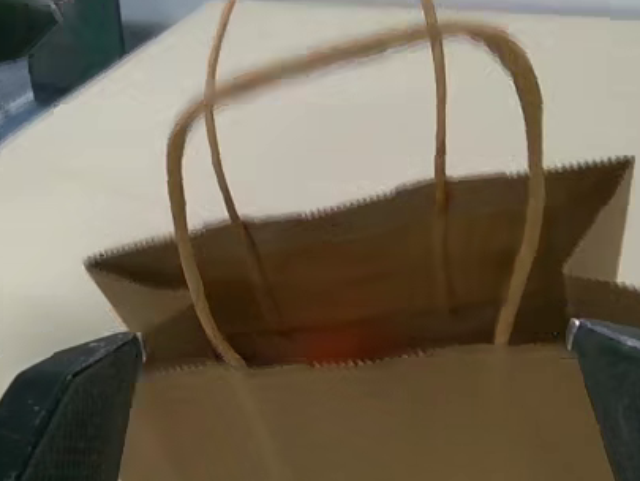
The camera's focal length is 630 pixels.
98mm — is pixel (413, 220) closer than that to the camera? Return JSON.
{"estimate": false}
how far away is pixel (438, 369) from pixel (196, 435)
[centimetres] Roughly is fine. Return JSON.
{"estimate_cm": 7}
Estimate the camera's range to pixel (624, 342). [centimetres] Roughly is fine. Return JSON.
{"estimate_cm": 9}
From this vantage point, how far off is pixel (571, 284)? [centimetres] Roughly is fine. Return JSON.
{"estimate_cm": 16}
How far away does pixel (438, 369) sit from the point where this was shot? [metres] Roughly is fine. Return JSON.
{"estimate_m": 0.15}
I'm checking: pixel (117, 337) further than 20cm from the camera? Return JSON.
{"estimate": false}
